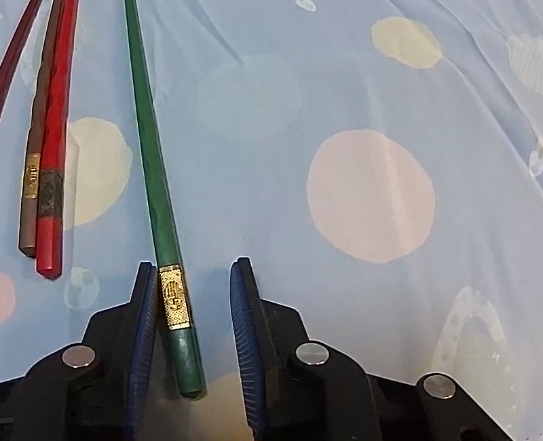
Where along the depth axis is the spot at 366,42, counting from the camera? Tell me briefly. It's about 6.8 inches away.
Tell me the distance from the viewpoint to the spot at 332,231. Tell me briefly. The depth is 5.4 inches.
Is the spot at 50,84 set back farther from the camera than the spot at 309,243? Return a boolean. true
